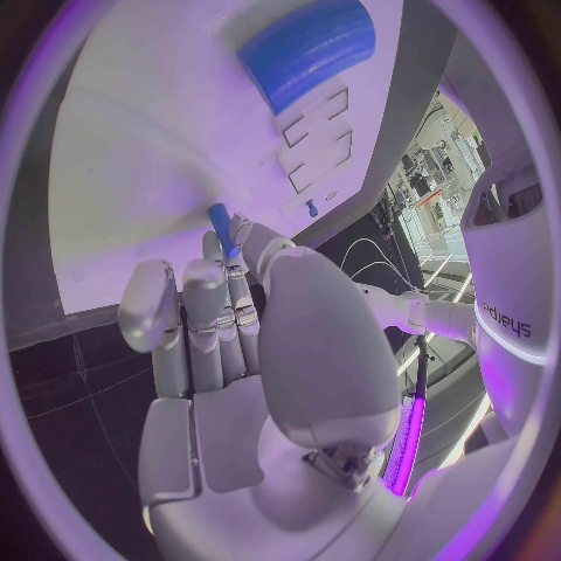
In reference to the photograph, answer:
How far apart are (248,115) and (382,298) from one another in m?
0.45

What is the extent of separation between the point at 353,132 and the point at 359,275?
682 millimetres

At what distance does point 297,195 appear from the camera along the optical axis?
0.656ft

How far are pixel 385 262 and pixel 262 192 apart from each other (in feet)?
2.50

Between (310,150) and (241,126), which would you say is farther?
(310,150)

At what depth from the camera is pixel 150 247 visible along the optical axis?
4.81 inches

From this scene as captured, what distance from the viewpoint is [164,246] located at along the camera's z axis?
13.5 centimetres

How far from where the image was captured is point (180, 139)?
0.07 metres

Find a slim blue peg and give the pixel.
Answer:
(220, 226)

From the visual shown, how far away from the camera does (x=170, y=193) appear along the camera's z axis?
0.314 ft

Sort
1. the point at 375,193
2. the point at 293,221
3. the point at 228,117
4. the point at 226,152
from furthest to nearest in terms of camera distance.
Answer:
the point at 375,193 > the point at 293,221 > the point at 226,152 > the point at 228,117

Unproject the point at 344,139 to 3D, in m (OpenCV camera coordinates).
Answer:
(0.064, -0.103, 0.115)

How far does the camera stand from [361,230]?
0.71 m

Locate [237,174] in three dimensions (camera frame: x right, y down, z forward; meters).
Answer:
(-0.031, -0.072, 0.121)

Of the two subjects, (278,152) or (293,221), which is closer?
(278,152)

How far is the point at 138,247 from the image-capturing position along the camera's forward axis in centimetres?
11.2

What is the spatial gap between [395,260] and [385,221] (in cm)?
16.3

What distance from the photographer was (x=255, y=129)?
3.58 inches
